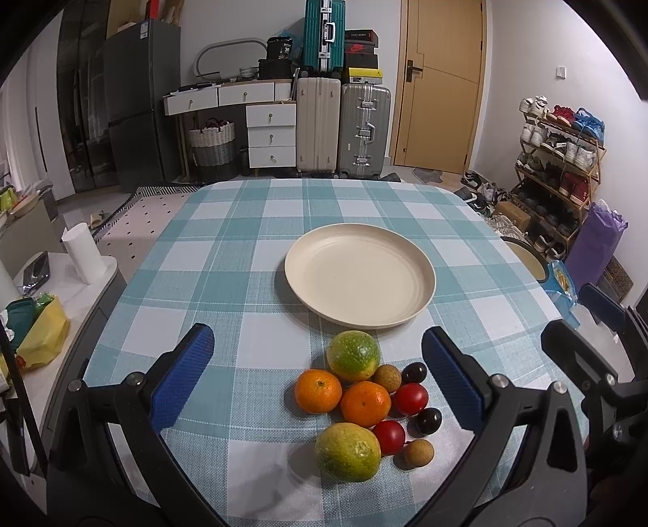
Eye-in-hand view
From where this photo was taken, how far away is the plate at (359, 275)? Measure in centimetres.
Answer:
37.8 centimetres.
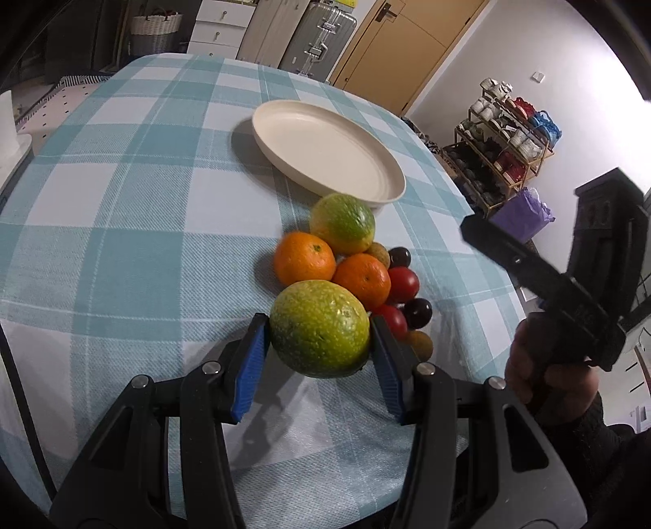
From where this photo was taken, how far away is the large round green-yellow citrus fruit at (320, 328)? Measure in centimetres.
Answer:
9.9 centimetres.
